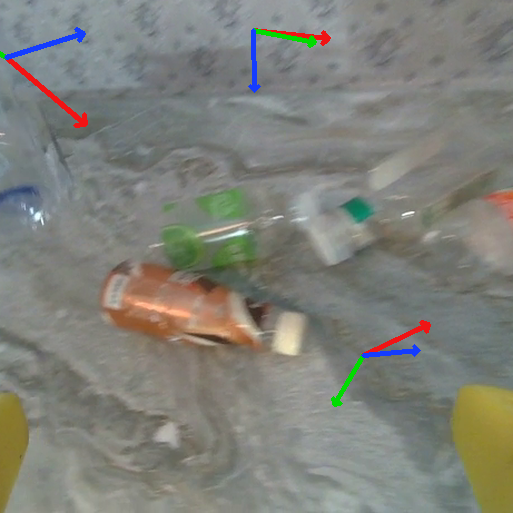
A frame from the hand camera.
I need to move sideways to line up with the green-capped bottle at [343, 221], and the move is 9 cm right.
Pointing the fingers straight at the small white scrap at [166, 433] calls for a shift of 5 cm left and 20 cm down.
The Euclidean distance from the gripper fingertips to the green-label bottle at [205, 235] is 28 cm.
